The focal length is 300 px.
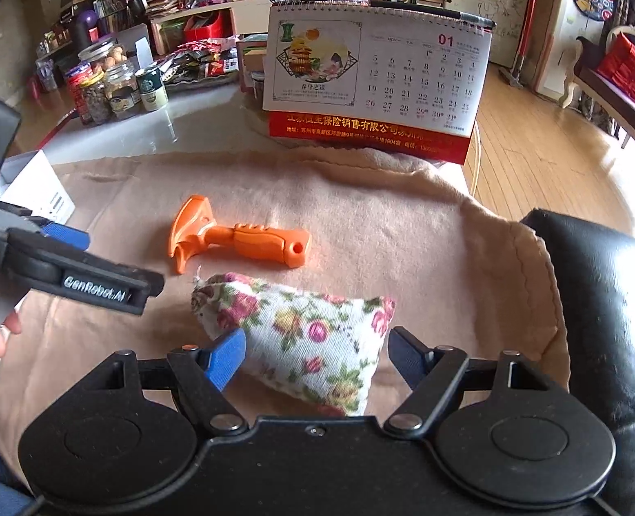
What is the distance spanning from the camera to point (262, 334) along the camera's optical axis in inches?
7.26

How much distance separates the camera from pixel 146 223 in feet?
1.039

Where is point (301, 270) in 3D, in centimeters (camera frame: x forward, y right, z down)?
(27.4, -1.5, 1.1)

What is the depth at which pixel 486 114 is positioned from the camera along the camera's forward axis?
3.620 feet

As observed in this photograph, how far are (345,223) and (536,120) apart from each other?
154.1cm

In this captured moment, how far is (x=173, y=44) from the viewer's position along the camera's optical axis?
5.138ft

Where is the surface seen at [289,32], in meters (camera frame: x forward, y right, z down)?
(0.249, -0.028, -0.231)

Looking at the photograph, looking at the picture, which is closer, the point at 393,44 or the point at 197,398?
the point at 197,398

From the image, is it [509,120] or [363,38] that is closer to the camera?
[363,38]

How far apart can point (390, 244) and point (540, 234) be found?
0.506 feet

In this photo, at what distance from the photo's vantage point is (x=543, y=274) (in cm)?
21.0

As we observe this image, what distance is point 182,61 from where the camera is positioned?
1.701ft

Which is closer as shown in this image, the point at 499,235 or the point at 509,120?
the point at 499,235

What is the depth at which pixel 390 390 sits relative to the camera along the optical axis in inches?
8.25

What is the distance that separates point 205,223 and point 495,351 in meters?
0.288

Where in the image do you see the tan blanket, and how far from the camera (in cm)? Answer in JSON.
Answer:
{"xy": [396, 224], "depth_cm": 30.4}

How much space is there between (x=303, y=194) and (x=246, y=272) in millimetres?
112

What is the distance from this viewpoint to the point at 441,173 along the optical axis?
0.325 meters
